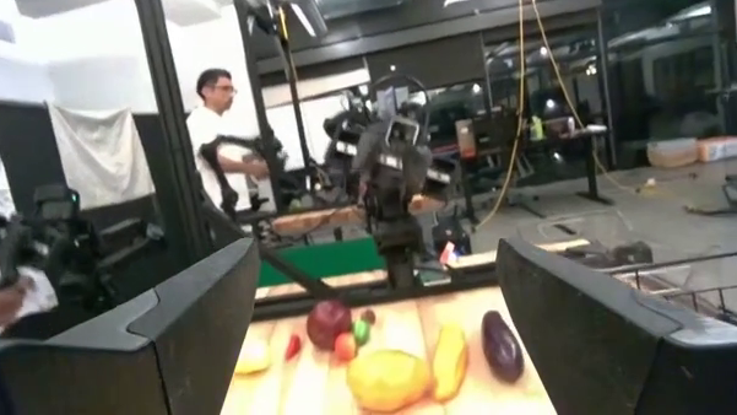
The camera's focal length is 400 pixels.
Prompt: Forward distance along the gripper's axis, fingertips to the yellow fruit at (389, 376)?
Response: To be level with the yellow fruit at (389, 376), the gripper must still advance 0.237 m.

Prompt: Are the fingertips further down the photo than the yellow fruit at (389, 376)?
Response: No.

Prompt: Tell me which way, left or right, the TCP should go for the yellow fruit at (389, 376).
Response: From the hand's current position, the yellow fruit at (389, 376) is to the right.

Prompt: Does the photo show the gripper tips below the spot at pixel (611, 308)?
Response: No.

